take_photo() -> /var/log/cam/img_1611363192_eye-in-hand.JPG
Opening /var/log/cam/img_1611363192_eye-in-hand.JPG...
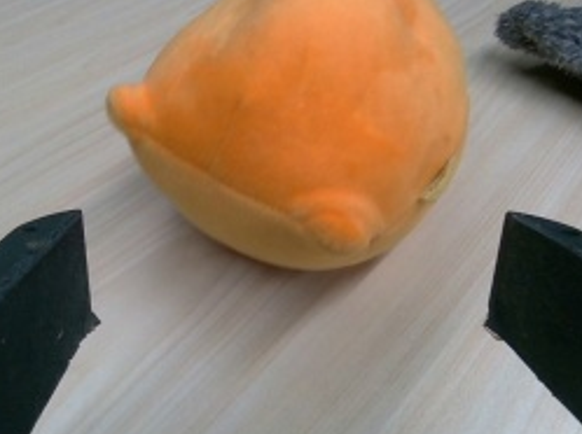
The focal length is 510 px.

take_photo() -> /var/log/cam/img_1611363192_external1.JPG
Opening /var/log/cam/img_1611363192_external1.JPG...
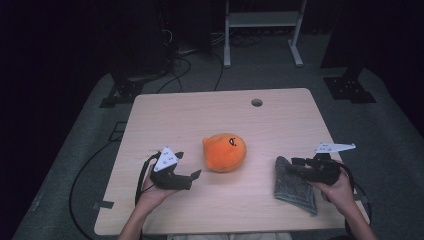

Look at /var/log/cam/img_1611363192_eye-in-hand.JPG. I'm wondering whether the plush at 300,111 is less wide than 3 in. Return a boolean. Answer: false
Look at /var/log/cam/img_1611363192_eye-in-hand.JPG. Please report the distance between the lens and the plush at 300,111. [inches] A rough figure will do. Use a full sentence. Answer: The depth of the plush at 300,111 is 6 in.
